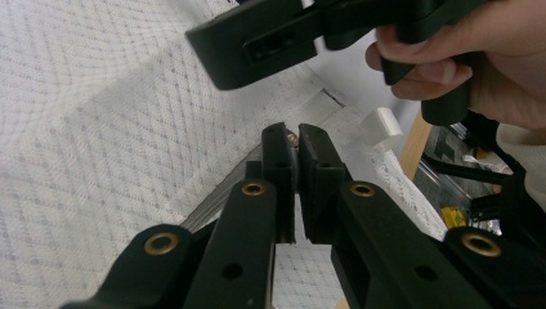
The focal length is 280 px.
Input: What depth would a depth sensor at the camera report for the spot at (50, 205)?
A: 22.8 in
B: 2.2 in
C: 4.8 in
D: 10.4 in
Output: C
Input: What's the straight distance from the spot at (528, 106) over to the spot at (50, 205)?
A: 19.1 in
B: 13.1 in
C: 9.0 in
D: 27.9 in
Output: C
Input: Farther one, the spot at (524, 77) or the spot at (305, 156)?
A: the spot at (524, 77)
B: the spot at (305, 156)
Output: A
Input: If I'm looking through this camera, how far away is the spot at (30, 283)?
A: 8.9 in
B: 4.3 in
C: 6.2 in
D: 3.0 in
Output: B
